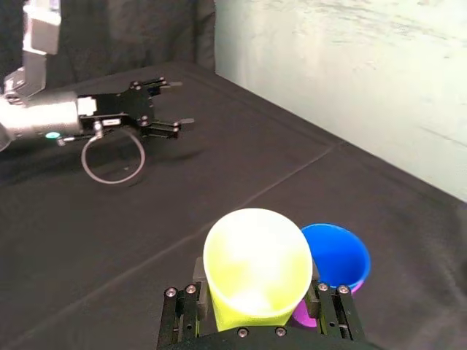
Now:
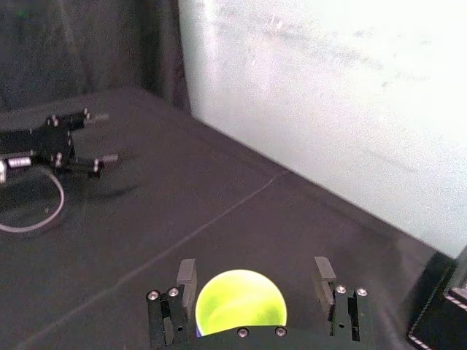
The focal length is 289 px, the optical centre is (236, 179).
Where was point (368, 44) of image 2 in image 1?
[433, 13]
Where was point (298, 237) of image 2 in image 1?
[358, 201]
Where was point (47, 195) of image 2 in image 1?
[125, 157]
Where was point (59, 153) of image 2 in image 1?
[144, 114]
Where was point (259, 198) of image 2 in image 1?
[317, 166]
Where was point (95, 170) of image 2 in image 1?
[175, 131]
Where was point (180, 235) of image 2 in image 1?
[248, 195]
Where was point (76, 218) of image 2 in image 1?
[153, 177]
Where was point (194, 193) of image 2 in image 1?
[256, 159]
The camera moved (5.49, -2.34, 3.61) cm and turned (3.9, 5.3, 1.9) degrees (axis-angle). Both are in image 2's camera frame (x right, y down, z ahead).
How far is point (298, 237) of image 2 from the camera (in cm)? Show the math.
Same point in image 1: (358, 201)
Lens distortion: small
With the camera's turn undone = (358, 201) rotated by (-3.9, -5.3, -1.9) degrees = (329, 216)
Disparity in x = 329 - 298 = 31 px
Pixels from centre = 329 - 236 = 93 px
Depth = (focal length * move right - pixels from centre * move ahead) / disparity = (289 * 5.49 - 93 * 3.61) / 31 = (1586.61 - 335.73) / 31 = 1250.88 / 31 = 40.4 cm
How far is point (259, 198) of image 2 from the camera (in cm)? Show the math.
Same point in image 1: (317, 166)
Lens distortion: small
With the camera's turn undone = (317, 166) rotated by (-3.9, -5.3, -1.9) degrees = (289, 184)
Disparity in x = 289 - 259 = 30 px
Pixels from centre = 289 - 236 = 53 px
Depth = (focal length * move right - pixels from centre * move ahead) / disparity = (289 * 5.49 - 53 * 3.61) / 30 = (1586.61 - 191.33) / 30 = 1395.28 / 30 = 46.5 cm
